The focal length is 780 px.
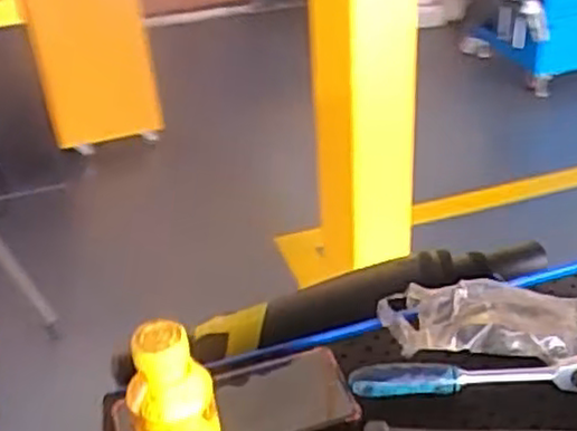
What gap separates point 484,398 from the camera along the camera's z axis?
578 millimetres

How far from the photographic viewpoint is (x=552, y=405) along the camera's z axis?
1.851ft

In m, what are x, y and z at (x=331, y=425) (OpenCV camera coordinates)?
(0.031, 0.154, 0.561)

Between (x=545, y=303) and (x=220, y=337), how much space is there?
28.3 centimetres

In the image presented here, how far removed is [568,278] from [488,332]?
0.423 ft

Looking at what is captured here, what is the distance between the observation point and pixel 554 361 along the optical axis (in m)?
0.59

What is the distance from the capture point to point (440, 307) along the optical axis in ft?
2.14

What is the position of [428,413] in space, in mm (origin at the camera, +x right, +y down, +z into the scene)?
(104, 149, 574)

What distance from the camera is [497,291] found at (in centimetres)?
64.6

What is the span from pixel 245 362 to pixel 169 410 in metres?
0.20

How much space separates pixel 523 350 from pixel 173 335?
0.30 meters

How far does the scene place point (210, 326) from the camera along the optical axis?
27.93 inches

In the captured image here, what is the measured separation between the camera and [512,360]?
0.60 metres

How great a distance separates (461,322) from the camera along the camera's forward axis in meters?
0.61

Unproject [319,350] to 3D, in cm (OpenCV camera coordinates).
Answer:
(2.5, 11.1, 63.0)

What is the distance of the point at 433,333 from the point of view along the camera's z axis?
24.70 inches

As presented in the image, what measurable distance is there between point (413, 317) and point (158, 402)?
0.931 feet
